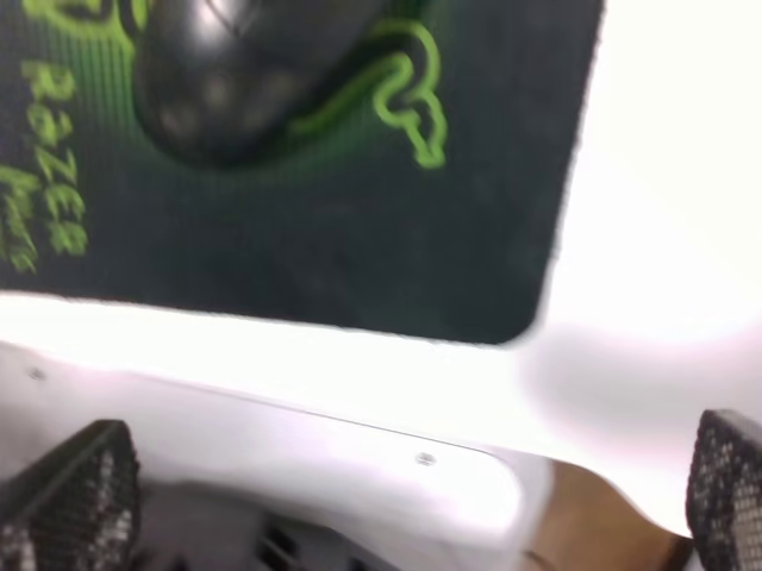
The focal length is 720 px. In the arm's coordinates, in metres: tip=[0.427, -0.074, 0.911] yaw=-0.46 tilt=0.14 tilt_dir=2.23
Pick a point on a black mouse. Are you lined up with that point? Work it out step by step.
Black mouse: pixel (226, 68)
Where the gripper would land: (431, 226)
Offset right in the picture: about -0.062 m
Offset up in the picture: about 0.057 m
Picture right, in the arm's axes = (cos(yaw), sin(yaw)) = (cos(-0.46), sin(-0.46)) = (0.896, -0.444)
Picture up, in the arm's axes = (-sin(yaw), cos(yaw)) = (0.444, 0.896)
Move = offset right * picture right + offset up * picture up = -0.062 * (0.896, -0.444) + 0.057 * (0.444, 0.896) = (-0.030, 0.079) m
Target = tip + move = (0.427, -0.074) + (-0.030, 0.079) = (0.397, 0.005) m
Length of the move = sqrt((-0.030)^2 + 0.079^2) = 0.085 m
Lined up (within 0.02 m)? 0.085 >= 0.02, so no
